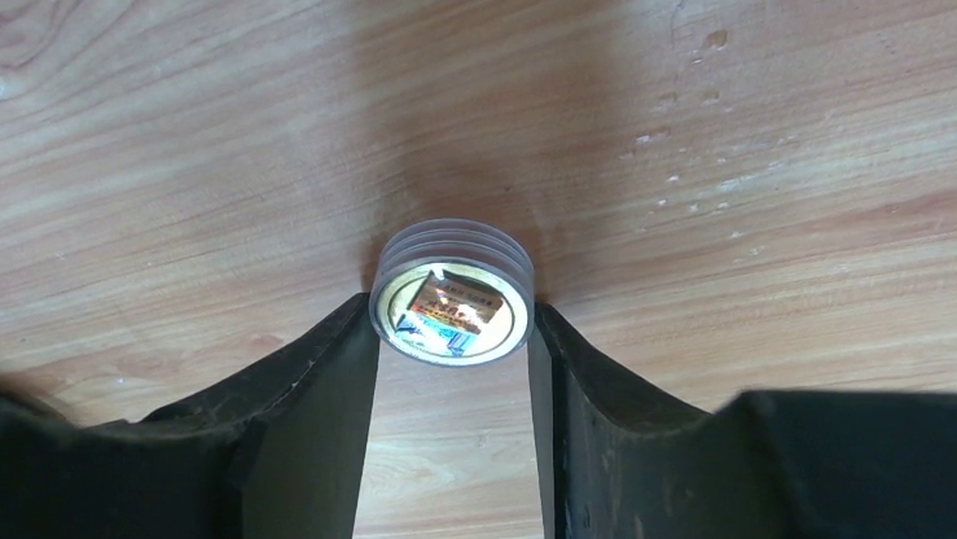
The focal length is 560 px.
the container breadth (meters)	0.037
